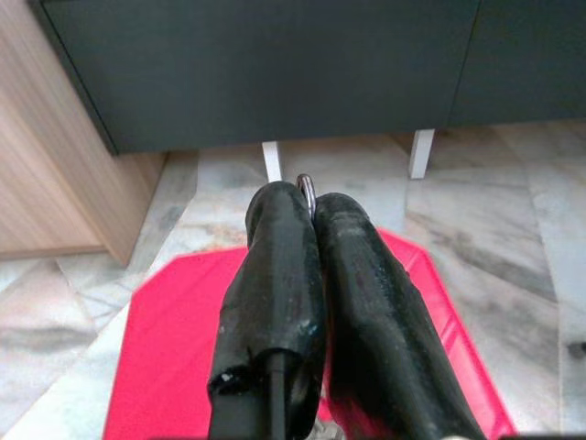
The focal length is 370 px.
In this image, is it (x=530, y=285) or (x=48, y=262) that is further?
(x=48, y=262)

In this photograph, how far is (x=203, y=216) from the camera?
1.026 meters

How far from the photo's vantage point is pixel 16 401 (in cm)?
72.7

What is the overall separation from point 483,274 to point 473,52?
46.9 cm

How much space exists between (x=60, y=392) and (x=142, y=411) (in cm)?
63.3

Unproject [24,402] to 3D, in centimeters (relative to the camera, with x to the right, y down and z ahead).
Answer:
(-52.4, 36.0, 72.4)

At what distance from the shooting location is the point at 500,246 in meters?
0.874

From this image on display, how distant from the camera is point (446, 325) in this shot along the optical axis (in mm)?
278

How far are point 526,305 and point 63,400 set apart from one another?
37.43 inches

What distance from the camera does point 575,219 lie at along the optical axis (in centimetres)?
90.8

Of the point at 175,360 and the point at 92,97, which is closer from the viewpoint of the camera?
the point at 175,360

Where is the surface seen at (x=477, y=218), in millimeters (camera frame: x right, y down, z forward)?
(471, 1, 935)

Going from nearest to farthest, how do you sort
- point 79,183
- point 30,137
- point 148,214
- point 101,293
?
point 30,137 → point 79,183 → point 101,293 → point 148,214

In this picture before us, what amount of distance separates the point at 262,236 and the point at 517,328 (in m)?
0.840

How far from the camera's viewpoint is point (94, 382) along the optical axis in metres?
0.736

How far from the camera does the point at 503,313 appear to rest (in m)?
0.760

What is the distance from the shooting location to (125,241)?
924mm

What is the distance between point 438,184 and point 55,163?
0.919 metres

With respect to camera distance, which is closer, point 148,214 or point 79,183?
point 79,183

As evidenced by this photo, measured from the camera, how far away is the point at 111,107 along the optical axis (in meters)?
0.792

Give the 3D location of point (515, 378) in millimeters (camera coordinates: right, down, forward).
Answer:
(411, 293, 675)

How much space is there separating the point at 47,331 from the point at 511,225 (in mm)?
1122

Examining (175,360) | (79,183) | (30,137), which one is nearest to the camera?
(175,360)
